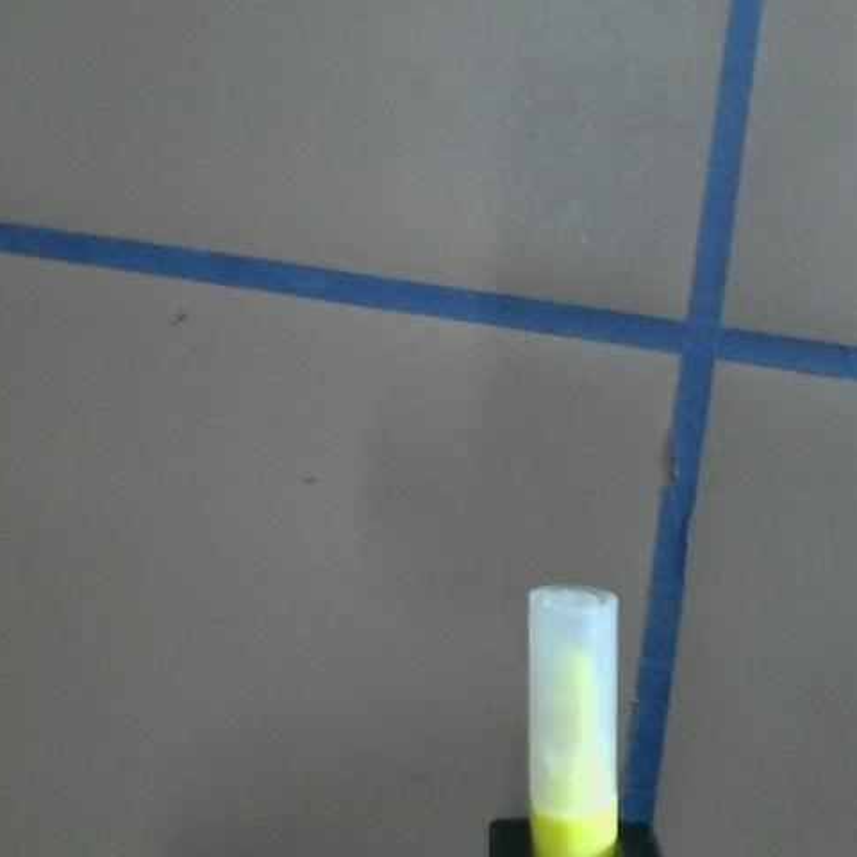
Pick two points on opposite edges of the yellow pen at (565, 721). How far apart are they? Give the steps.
Physical size ~ 1.5 cm
Opposite edges: (529, 721), (616, 721)
Size in pixels = 616 - 529 = 87 px
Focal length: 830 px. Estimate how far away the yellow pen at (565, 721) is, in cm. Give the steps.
Depth = focal length * physical size / size in pixels = 830 * 1.5 / 87 = 14.3 cm
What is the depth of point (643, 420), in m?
0.25
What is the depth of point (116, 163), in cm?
26.2
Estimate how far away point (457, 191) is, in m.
0.26
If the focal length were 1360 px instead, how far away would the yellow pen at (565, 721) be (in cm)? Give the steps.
Depth = focal length * physical size / size in pixels = 1360 * 1.5 / 87 = 23.4 cm
